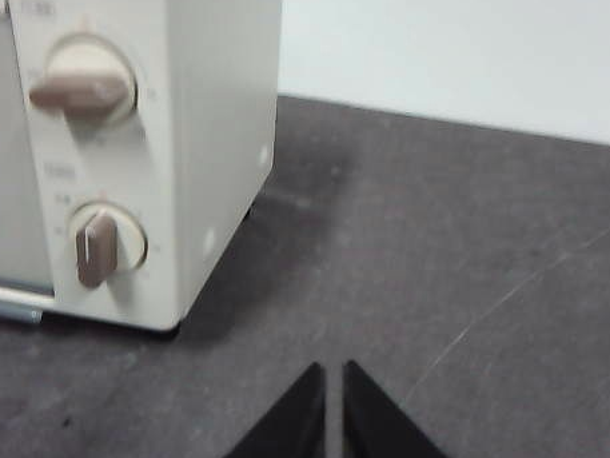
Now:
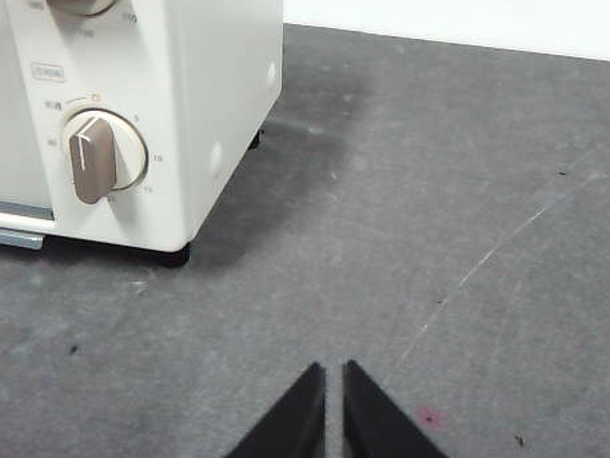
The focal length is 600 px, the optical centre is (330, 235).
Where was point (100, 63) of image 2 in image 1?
[109, 164]
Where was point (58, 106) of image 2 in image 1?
[67, 199]
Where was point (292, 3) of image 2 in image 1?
[287, 75]
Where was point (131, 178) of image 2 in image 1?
[130, 264]
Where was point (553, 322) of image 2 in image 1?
[520, 404]
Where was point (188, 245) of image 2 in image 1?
[179, 323]
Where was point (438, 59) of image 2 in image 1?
[421, 134]
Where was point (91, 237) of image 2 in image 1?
[88, 314]
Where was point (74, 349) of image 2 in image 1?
[66, 422]
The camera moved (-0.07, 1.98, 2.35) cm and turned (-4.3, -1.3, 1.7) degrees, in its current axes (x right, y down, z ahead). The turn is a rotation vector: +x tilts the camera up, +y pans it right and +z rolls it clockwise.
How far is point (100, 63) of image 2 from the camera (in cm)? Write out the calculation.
Match in image 1: (109, 164)
Lens distortion: small
Without the rotation = (109, 164) rotated by (4.3, 1.3, -1.7) degrees = (119, 125)
Disparity in y = 125 - 63 = 62 px
Pixels from centre = 125 - 235 = -110 px
Depth = (focal length * move down - pixels from centre * move ahead) / disparity = (600 * 1.98 - (-110) * 2.35) / 62 = (1188 - (-258.5)) / 62 = 1446.5 / 62 = 23.3 cm
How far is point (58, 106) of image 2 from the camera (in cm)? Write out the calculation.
Match in image 1: (67, 199)
Lens distortion: small
Without the rotation = (67, 199) rotated by (4.3, 1.3, -1.7) degrees = (80, 162)
Disparity in y = 162 - 106 = 56 px
Pixels from centre = 162 - 235 = -73 px
Depth = (focal length * move down - pixels from centre * move ahead) / disparity = (600 * 1.98 - (-73) * 2.35) / 56 = (1188 - (-171.55)) / 56 = 1359.55 / 56 = 24.3 cm
